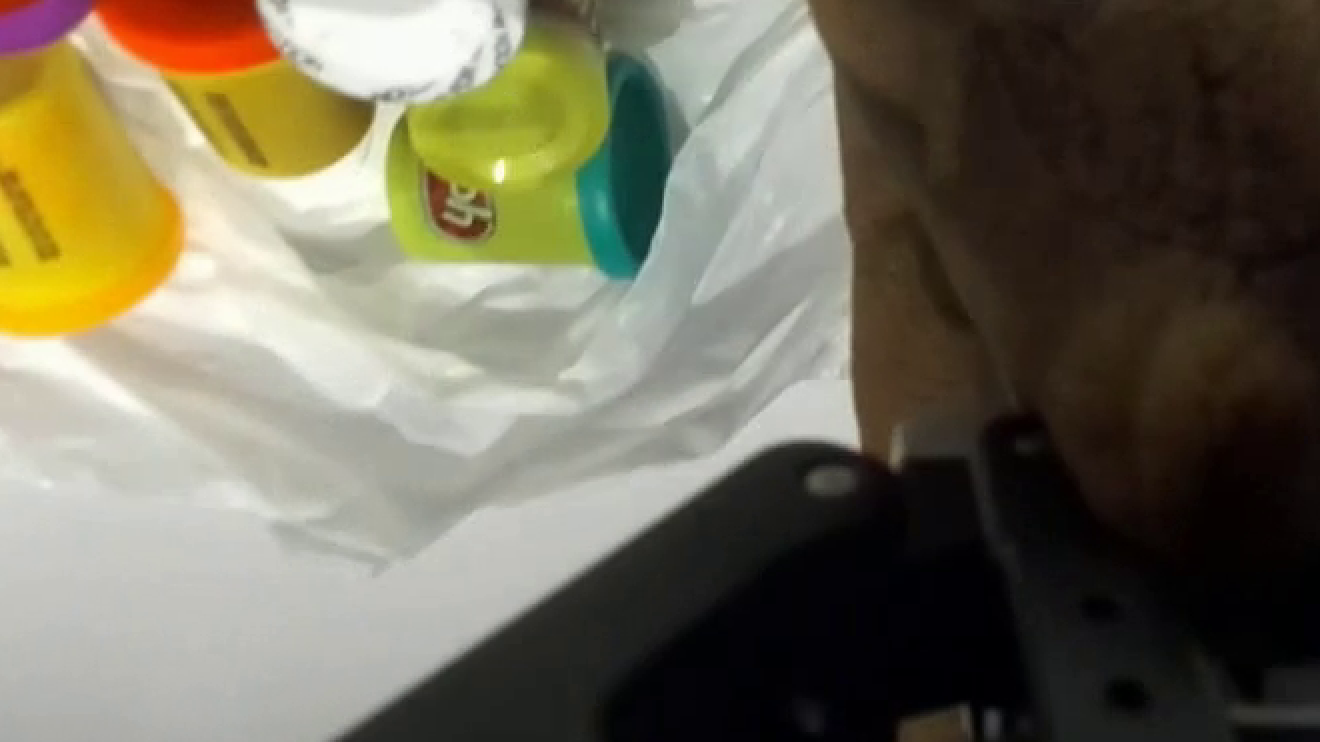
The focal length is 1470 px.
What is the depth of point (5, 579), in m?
0.54
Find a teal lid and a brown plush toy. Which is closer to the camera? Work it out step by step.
Teal lid: at (625, 179), depth ≈ 33.2 cm
Brown plush toy: at (1175, 159), depth ≈ 11.9 cm
Depths: 11.9 < 33.2
Closer: brown plush toy
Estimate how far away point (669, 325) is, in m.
0.37
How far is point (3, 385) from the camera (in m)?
0.32
